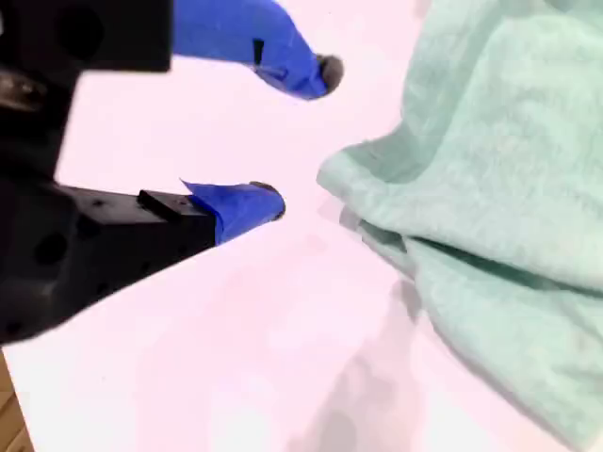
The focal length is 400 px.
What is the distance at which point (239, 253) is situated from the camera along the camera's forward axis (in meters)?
0.263

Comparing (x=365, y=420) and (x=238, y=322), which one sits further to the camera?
(x=238, y=322)

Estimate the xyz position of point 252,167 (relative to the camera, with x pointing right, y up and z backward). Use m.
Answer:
(-0.049, 0.039, -0.279)

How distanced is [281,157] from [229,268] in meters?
0.087

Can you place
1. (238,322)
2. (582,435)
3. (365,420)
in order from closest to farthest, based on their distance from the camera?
(582,435) < (365,420) < (238,322)

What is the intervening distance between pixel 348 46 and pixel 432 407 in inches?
8.40

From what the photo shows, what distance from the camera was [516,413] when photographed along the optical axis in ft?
0.463

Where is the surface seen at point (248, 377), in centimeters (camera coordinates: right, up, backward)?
(-4.2, -9.9, -23.0)

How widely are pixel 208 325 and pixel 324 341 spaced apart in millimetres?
99

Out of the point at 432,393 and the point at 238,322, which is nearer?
the point at 432,393

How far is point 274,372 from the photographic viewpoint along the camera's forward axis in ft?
0.716

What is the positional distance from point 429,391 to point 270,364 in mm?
93

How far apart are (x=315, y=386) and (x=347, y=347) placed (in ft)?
0.091

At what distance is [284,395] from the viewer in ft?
0.689

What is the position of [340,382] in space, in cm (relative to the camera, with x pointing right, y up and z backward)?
(0.8, -8.4, -18.9)

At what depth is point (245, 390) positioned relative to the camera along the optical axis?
0.230m

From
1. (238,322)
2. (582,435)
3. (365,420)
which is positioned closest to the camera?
(582,435)

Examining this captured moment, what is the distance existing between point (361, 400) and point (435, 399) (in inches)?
1.39

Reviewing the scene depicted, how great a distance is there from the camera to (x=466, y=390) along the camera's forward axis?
15.3 cm

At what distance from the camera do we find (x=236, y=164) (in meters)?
0.292

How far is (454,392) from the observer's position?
0.155m

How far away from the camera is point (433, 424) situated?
157 millimetres
